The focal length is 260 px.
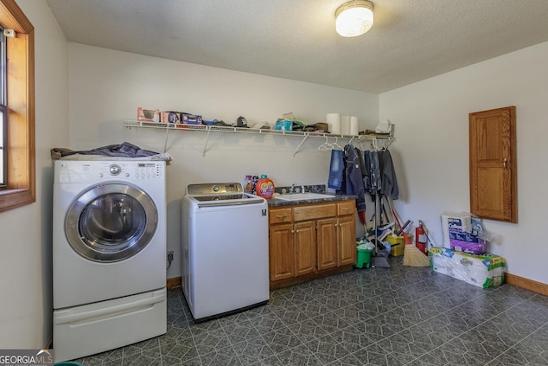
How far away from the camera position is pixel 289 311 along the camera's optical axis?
227 cm

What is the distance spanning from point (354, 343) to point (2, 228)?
2.10 meters

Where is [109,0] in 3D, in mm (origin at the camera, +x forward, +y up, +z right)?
(1809, 1250, -1128)

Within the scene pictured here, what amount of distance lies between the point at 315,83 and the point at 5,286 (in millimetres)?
3535

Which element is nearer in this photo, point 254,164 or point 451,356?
point 451,356

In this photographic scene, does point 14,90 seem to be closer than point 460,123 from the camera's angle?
Yes

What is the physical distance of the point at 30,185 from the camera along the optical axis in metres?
1.50

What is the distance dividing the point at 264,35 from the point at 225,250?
6.13 feet

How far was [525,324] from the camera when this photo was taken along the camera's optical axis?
6.64ft

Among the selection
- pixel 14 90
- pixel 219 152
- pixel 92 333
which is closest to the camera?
pixel 14 90

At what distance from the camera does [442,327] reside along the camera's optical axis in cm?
199

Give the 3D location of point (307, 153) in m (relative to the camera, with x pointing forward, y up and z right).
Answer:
(3.58, 0.40, 0.45)

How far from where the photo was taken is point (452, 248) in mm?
3021

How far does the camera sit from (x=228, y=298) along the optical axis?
2.19 metres

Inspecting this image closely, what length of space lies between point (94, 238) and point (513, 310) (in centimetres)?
336

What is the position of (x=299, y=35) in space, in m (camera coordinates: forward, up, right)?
(2.29, 1.29, 0.22)

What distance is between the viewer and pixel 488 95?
2.89 meters

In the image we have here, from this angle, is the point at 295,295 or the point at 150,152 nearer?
the point at 150,152

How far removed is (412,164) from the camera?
374cm

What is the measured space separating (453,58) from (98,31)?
11.4ft

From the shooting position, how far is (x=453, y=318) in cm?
211

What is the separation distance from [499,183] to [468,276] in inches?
41.0

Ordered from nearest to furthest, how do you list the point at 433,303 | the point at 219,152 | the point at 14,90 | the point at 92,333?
the point at 14,90, the point at 92,333, the point at 433,303, the point at 219,152
